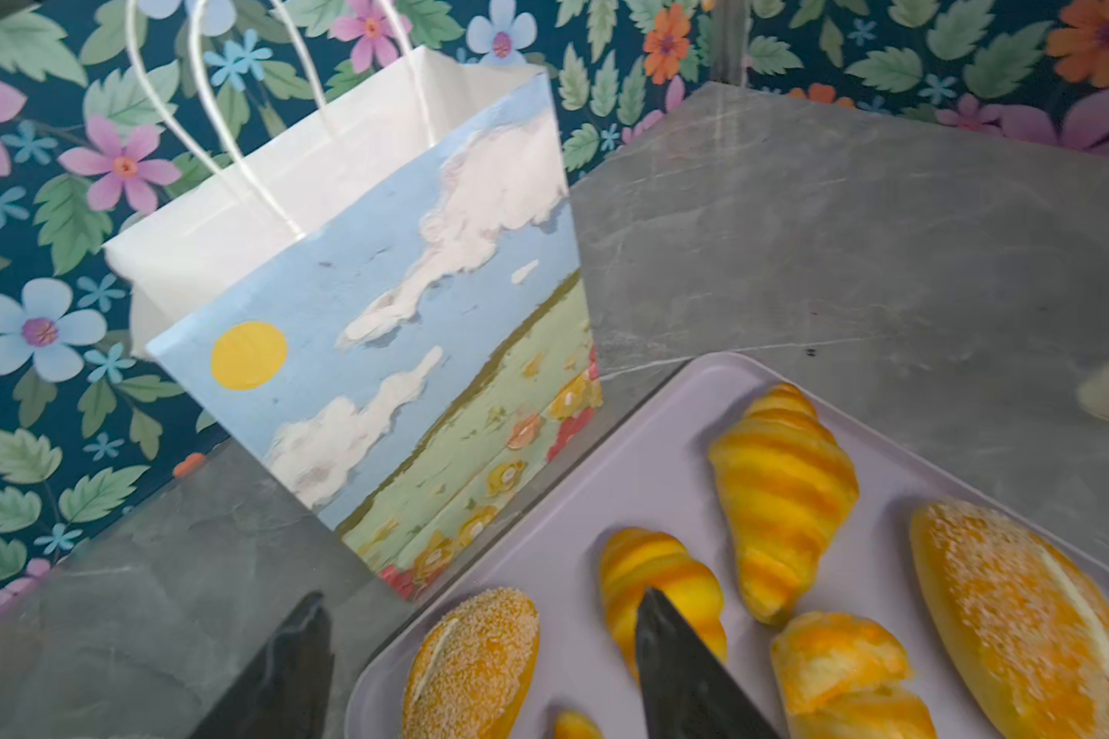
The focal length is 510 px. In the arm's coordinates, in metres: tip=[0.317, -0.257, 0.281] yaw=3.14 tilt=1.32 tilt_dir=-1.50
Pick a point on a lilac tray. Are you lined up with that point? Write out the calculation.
Lilac tray: at (645, 482)
Going straight down, the gripper lands: below the image
Offset right in the image ≈ 0.053 m
Offset up in the image ≈ 0.172 m
Image right, in the arm's axes = (cos(yaw), sin(yaw)) = (cos(3.14), sin(3.14)) = (-1.000, 0.002)
Image up, in the arm's axes = (-sin(yaw), cos(yaw)) = (-0.002, -1.000)
Move = offset right * image right + offset up * image up = 0.053 * (-1.000, 0.002) + 0.172 * (-0.002, -1.000) = (-0.053, -0.172) m
Target = tip + move = (0.317, -0.257) + (-0.053, -0.172) = (0.264, -0.429) m
Length of the move = sqrt((-0.053)^2 + (-0.172)^2) = 0.180 m
Lined up (within 0.02 m)? 0.180 >= 0.02, so no
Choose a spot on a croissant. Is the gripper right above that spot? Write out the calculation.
Croissant: at (783, 466)
Going straight down, the gripper lands: below the image
Offset right in the image ≈ 0.131 m
Offset up in the image ≈ 0.140 m
Image right, in the arm's axes = (cos(yaw), sin(yaw)) = (cos(3.14), sin(3.14)) = (-1.000, 0.002)
Image up, in the arm's axes = (-sin(yaw), cos(yaw)) = (-0.002, -1.000)
Move = offset right * image right + offset up * image up = 0.131 * (-1.000, 0.002) + 0.140 * (-0.002, -1.000) = (-0.131, -0.140) m
Target = tip + move = (0.317, -0.257) + (-0.131, -0.140) = (0.186, -0.397) m
Length of the move = sqrt((-0.131)^2 + (-0.140)^2) = 0.192 m
Lined up (within 0.02 m)? 0.192 >= 0.02, so no
